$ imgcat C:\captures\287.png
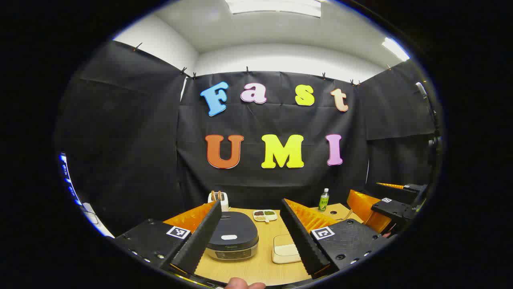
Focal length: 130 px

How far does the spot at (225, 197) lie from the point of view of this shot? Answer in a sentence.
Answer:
Measured from the camera, the spot at (225, 197) is 726 mm away.
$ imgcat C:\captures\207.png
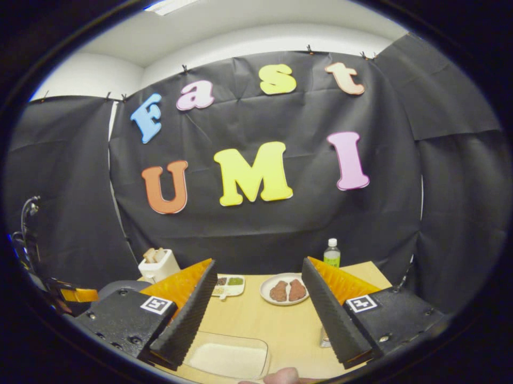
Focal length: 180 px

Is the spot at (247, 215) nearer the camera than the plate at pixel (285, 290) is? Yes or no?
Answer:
no
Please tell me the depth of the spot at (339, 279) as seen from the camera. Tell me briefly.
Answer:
The spot at (339, 279) sits 98 mm from the camera.
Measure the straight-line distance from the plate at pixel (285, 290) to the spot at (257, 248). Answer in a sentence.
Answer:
The estimated distance from the spot at (257, 248) to the plate at pixel (285, 290) is 299 mm.
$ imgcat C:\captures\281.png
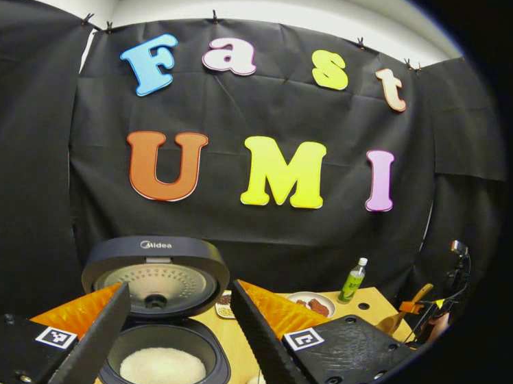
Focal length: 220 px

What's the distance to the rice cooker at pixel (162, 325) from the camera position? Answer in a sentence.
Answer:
In camera coordinates, the rice cooker at pixel (162, 325) has a depth of 296 mm.
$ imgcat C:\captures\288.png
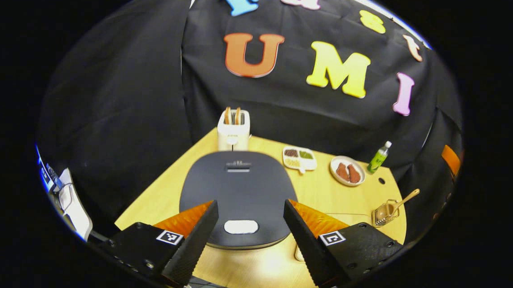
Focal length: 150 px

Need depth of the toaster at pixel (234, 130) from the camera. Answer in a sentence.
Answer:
The camera sees the toaster at pixel (234, 130) at a depth of 487 mm.
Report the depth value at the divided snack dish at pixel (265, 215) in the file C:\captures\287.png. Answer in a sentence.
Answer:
The z-distance from the camera to the divided snack dish at pixel (265, 215) in the file C:\captures\287.png is 701 mm.
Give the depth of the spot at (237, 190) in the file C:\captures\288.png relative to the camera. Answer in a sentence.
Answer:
Relative to the camera, the spot at (237, 190) in the file C:\captures\288.png sits at a depth of 223 mm.
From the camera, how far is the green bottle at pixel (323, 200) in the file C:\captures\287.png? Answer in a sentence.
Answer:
The camera depth at the green bottle at pixel (323, 200) in the file C:\captures\287.png is 673 mm.
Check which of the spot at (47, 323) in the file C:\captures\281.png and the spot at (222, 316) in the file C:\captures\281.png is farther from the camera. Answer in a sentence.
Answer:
Of the two, the spot at (47, 323) in the file C:\captures\281.png and the spot at (222, 316) in the file C:\captures\281.png, the farther is the spot at (222, 316) in the file C:\captures\281.png.
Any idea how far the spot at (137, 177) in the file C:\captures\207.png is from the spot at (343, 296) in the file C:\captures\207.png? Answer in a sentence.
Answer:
The vector from the spot at (137, 177) in the file C:\captures\207.png to the spot at (343, 296) in the file C:\captures\207.png has a length of 1099 mm.
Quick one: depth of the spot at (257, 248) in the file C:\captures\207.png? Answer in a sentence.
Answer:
Looking through the camera, the spot at (257, 248) in the file C:\captures\207.png is about 803 mm away.
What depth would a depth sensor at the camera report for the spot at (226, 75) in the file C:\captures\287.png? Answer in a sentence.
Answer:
The distance between the lens and the spot at (226, 75) in the file C:\captures\287.png is 967 mm.
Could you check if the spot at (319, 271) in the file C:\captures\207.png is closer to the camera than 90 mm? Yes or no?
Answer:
no
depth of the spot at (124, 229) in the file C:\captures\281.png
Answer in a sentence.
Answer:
The estimated depth of the spot at (124, 229) in the file C:\captures\281.png from the camera is 699 mm.
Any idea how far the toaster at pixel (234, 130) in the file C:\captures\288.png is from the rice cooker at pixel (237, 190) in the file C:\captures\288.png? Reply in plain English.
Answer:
Straight-line distance, the toaster at pixel (234, 130) in the file C:\captures\288.png to the rice cooker at pixel (237, 190) in the file C:\captures\288.png: 303 mm.
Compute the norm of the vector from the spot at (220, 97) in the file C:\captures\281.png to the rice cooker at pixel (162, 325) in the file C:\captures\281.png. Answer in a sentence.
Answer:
The Euclidean distance from the spot at (220, 97) in the file C:\captures\281.png to the rice cooker at pixel (162, 325) in the file C:\captures\281.png measures 797 mm.
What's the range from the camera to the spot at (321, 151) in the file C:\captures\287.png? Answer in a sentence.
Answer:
From where the picture was taken, the spot at (321, 151) in the file C:\captures\287.png is about 922 mm away.
